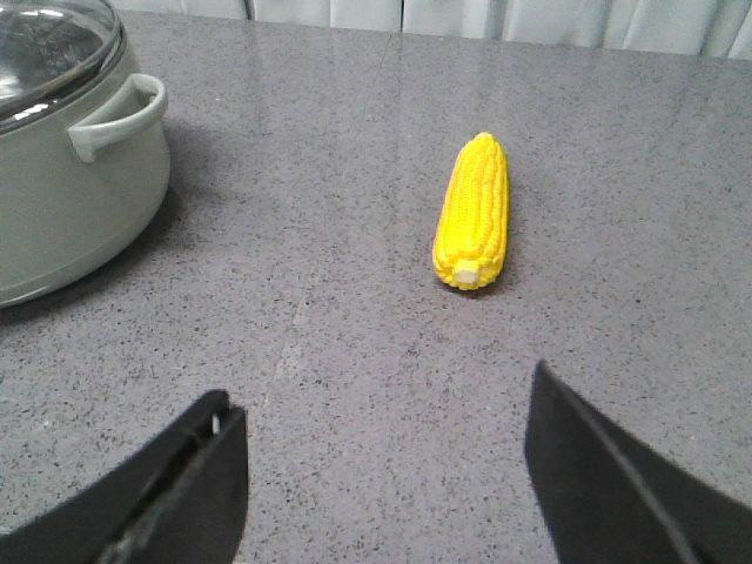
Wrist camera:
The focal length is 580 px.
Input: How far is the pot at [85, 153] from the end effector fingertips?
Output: Roughly 31.3 cm
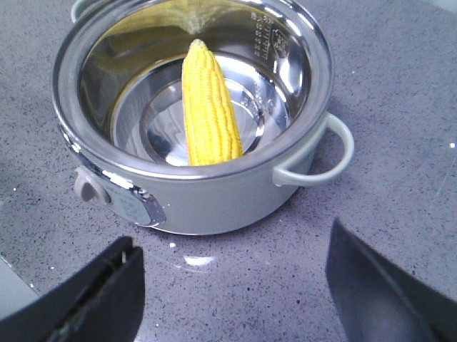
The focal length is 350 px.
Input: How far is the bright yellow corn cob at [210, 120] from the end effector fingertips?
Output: Roughly 21.5 cm
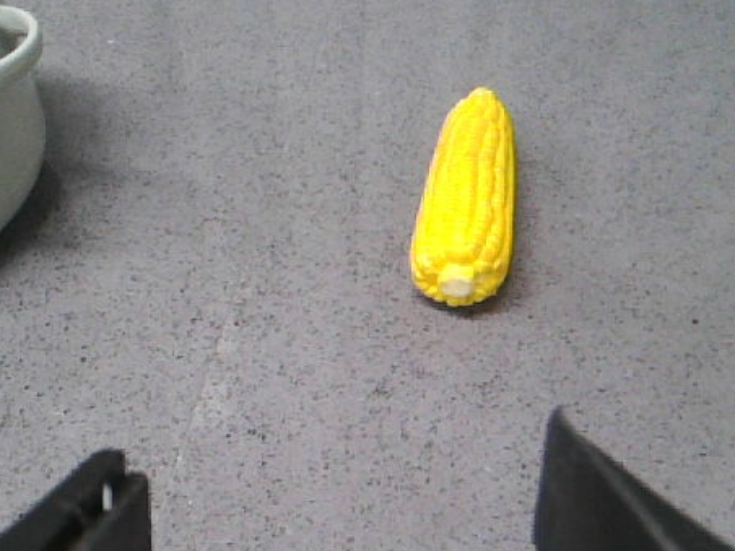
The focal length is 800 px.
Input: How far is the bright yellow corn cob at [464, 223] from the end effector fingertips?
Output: Roughly 29.4 cm
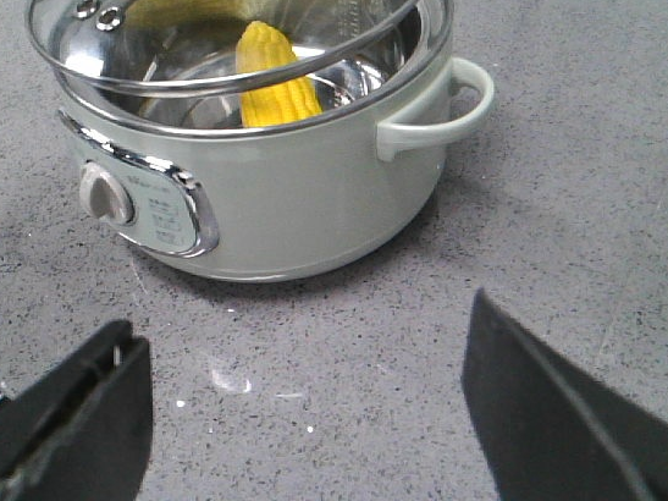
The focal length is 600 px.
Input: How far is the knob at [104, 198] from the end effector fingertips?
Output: Roughly 23.9 cm
